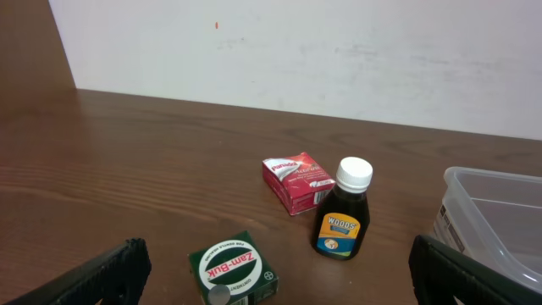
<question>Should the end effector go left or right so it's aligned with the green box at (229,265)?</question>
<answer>left</answer>
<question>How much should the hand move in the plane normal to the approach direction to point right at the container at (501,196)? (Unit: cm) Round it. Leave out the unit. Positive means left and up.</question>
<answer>-24, -9</answer>
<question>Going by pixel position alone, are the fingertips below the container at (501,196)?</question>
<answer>yes</answer>
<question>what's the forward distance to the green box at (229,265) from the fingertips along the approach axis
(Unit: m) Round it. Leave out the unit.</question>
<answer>0.11</answer>
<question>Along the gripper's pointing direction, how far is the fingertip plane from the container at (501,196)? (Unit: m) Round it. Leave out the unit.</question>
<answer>0.16</answer>
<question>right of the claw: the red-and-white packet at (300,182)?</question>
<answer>yes</answer>
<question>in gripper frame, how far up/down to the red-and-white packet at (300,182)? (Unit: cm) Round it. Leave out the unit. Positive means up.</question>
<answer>-11</answer>
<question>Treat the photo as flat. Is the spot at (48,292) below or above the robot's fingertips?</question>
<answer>below</answer>
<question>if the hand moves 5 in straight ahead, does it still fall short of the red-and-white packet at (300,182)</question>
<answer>yes</answer>
